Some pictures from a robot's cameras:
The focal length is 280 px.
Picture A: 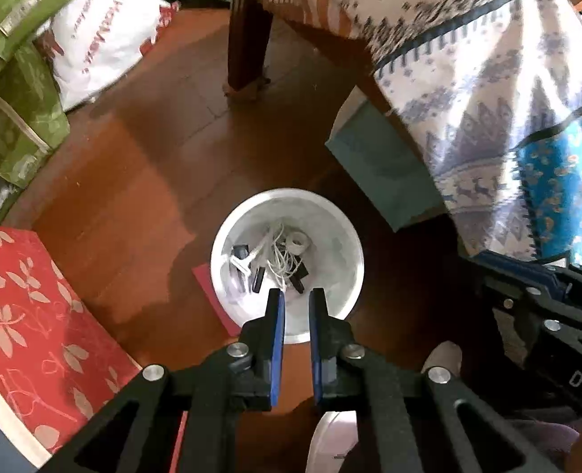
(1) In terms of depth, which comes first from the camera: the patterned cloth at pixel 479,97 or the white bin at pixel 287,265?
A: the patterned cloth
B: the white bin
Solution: A: the patterned cloth
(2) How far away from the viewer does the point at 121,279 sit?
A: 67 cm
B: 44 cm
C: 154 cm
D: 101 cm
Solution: B: 44 cm
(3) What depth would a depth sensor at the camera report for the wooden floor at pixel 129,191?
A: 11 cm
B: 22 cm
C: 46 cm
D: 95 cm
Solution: C: 46 cm
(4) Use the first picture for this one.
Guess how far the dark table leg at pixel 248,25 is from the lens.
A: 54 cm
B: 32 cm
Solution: B: 32 cm
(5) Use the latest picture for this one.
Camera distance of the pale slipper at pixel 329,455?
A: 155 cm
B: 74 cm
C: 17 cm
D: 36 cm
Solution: D: 36 cm
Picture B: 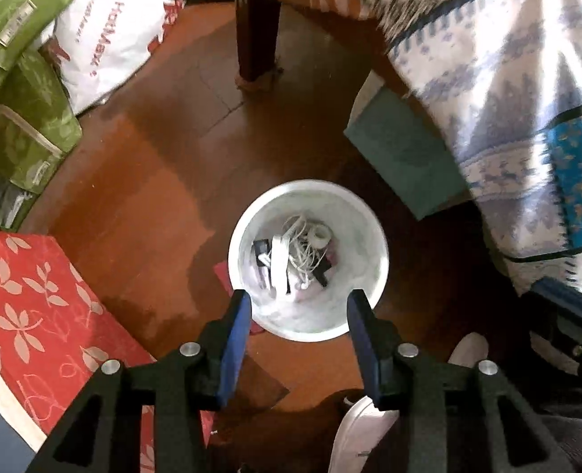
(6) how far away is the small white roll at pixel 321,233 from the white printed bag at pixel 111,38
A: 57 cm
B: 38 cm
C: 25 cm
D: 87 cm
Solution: A: 57 cm
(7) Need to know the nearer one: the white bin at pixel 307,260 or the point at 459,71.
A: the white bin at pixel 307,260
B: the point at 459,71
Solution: B: the point at 459,71
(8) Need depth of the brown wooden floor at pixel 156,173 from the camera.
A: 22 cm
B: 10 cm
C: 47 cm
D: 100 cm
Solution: C: 47 cm
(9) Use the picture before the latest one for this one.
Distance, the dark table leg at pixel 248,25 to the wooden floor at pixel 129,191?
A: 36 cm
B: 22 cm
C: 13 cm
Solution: A: 36 cm
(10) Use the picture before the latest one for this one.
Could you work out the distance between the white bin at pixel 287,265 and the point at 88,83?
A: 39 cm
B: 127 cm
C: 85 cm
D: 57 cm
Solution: D: 57 cm
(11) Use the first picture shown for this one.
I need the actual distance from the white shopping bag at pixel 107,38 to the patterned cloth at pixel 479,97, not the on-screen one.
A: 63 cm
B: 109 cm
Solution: A: 63 cm
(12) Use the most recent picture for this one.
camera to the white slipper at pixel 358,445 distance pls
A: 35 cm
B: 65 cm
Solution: A: 35 cm
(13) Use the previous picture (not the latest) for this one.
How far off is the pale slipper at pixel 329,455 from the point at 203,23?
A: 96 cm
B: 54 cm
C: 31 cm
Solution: A: 96 cm
